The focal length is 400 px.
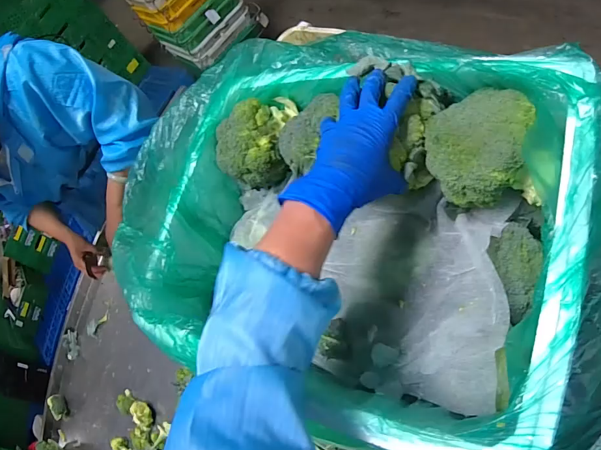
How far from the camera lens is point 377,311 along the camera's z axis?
0.463 m

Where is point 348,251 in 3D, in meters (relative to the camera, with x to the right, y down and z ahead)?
(0.062, 0.034, 0.513)

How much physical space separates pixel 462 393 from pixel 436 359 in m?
0.046

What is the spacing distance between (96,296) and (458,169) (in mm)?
1034

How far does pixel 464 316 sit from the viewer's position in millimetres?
394

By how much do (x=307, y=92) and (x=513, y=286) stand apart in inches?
15.40

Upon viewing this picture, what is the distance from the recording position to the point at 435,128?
384mm

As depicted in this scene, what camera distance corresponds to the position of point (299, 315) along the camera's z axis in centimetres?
29.2

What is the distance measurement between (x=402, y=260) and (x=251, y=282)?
8.83 inches

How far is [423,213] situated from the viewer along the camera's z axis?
0.478 m

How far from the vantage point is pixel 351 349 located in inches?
17.93

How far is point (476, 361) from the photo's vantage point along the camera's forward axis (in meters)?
0.348

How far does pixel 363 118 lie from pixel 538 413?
0.309 metres

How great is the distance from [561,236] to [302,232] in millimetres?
212

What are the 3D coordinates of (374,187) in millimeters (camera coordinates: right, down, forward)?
(69, -35, 372)

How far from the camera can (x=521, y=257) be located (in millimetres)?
381

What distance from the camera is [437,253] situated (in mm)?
458

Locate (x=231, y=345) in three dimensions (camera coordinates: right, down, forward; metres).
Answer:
(-0.056, 0.088, 0.289)
